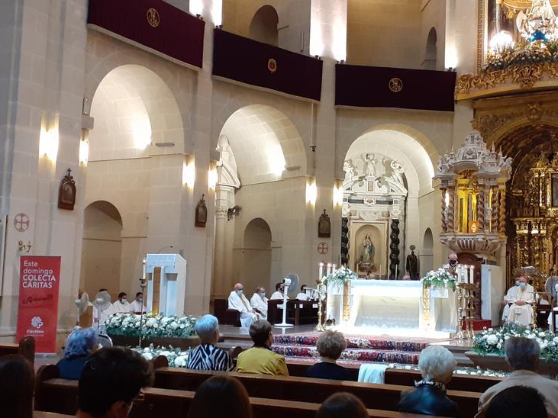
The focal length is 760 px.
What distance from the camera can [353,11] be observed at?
25.5 m

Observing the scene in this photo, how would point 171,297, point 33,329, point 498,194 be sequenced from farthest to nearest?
1. point 498,194
2. point 171,297
3. point 33,329

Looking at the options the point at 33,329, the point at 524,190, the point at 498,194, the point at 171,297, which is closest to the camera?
the point at 33,329

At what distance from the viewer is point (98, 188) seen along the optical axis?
20326mm

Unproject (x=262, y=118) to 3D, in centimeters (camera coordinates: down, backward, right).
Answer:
(-259, -2180, -44)

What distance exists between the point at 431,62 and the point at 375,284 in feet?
39.7

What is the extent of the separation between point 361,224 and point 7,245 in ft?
46.3

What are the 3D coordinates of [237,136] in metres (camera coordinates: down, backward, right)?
(-2.20, -23.30, -1.24)

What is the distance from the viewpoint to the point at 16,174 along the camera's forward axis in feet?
48.0

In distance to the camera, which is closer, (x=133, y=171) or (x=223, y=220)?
(x=133, y=171)

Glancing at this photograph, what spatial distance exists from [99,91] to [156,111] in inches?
77.2

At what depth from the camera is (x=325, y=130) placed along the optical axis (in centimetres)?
2170

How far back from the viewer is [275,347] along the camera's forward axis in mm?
13743

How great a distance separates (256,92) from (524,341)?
1659 cm

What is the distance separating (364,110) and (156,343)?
11.0 meters

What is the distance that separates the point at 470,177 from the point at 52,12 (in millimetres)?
10622

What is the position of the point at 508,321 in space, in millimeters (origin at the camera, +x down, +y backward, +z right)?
(2309, -15113, 4681)

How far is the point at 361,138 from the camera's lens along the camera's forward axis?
24.8 metres

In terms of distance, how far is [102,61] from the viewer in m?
16.7

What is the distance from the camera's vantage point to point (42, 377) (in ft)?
17.4

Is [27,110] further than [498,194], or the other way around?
[498,194]

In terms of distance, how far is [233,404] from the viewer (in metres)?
2.80
